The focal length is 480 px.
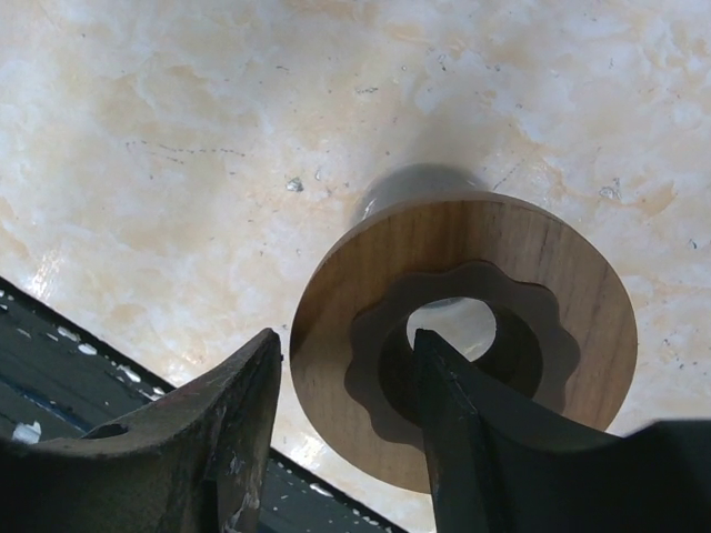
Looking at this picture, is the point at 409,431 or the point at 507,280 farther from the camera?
the point at 409,431

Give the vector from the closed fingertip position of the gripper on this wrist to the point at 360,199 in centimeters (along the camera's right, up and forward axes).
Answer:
(0.5, 5.9, 12.2)

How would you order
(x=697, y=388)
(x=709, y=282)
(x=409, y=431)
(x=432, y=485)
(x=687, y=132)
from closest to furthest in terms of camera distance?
(x=432, y=485)
(x=409, y=431)
(x=687, y=132)
(x=709, y=282)
(x=697, y=388)

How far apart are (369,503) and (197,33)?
0.32 metres

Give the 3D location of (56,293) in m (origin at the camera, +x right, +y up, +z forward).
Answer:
(-0.194, -0.018, 0.311)

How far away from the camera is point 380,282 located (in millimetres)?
131

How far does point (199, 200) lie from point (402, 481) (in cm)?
19.6

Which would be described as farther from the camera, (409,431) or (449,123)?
(449,123)

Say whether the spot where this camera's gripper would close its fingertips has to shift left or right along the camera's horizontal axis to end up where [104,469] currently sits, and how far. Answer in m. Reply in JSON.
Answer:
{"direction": "left", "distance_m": 0.022}

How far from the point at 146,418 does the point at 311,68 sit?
0.21m

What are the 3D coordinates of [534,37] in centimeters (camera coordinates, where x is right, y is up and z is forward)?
(8.8, 11.3, 23.5)

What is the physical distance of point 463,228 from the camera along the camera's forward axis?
12.4 centimetres

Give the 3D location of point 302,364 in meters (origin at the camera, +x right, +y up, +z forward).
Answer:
(-0.016, -0.029, 0.143)

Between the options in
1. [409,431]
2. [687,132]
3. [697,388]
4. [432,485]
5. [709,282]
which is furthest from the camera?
[697,388]

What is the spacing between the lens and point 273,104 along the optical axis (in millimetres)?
257

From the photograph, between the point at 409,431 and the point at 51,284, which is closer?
the point at 409,431

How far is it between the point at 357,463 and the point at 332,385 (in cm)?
3.1

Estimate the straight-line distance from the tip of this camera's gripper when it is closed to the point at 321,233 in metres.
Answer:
0.14

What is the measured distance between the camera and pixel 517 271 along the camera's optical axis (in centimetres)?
12.7

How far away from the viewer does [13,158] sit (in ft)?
0.93

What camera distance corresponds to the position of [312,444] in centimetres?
33.3

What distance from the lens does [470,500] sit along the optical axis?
8.0 centimetres

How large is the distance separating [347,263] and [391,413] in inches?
1.95

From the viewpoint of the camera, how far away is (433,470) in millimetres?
116

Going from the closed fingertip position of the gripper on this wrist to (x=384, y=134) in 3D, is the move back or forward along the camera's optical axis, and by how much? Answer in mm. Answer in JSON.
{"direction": "forward", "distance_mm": 108}

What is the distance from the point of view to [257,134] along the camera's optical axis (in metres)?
0.26

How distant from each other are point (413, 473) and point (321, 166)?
17.0 cm
